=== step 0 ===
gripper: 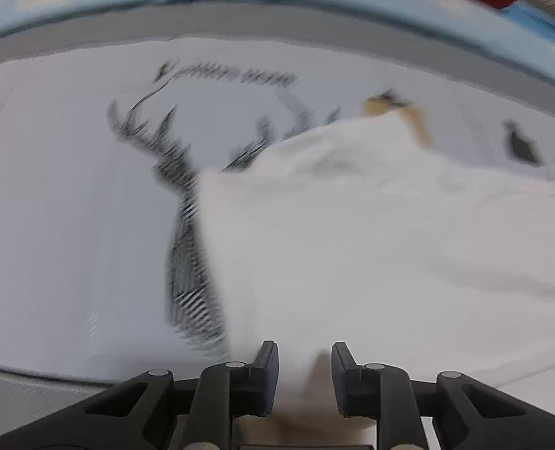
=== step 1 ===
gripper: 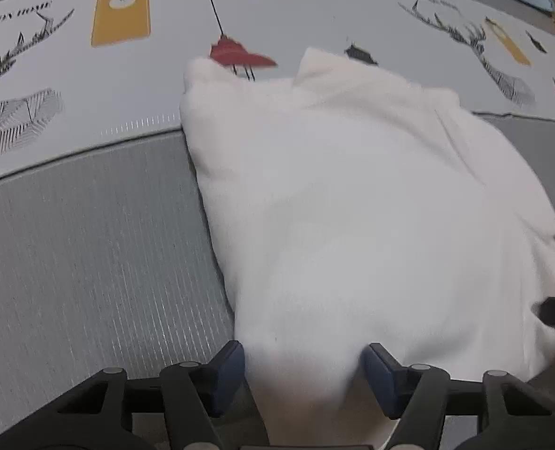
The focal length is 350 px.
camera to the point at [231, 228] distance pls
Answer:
About 17.7 centimetres.
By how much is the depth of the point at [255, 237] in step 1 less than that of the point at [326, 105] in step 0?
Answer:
11.4 centimetres.
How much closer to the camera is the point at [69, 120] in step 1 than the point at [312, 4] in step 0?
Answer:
14.7 centimetres.
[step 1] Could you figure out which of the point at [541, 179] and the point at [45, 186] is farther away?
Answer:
The point at [541, 179].
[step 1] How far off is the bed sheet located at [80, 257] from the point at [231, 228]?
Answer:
About 10.4 centimetres.
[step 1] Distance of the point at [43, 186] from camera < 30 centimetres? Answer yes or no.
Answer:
Yes.
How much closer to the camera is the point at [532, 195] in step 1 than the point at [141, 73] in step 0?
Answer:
6.6 centimetres.
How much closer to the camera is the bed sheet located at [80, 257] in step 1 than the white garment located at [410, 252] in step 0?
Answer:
3.4 centimetres.
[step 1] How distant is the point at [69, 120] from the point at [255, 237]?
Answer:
About 18.7 centimetres.
